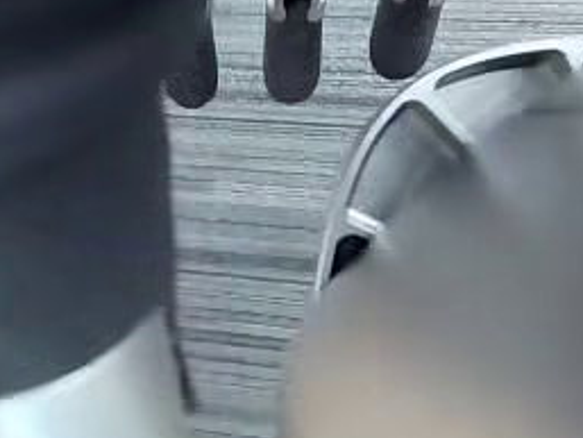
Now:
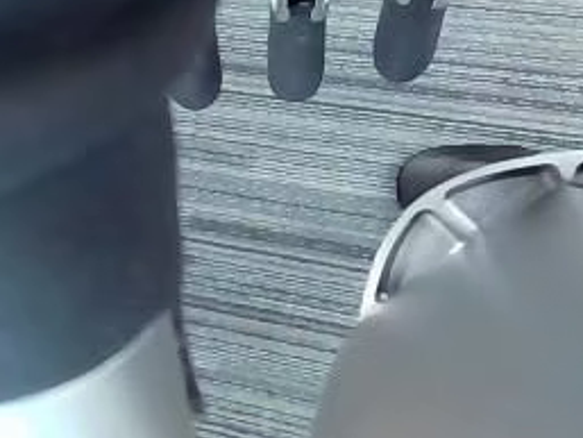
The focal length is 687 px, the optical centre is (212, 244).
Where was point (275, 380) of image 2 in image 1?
[249, 405]
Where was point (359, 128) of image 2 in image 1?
[317, 142]
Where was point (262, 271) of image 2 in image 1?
[229, 293]
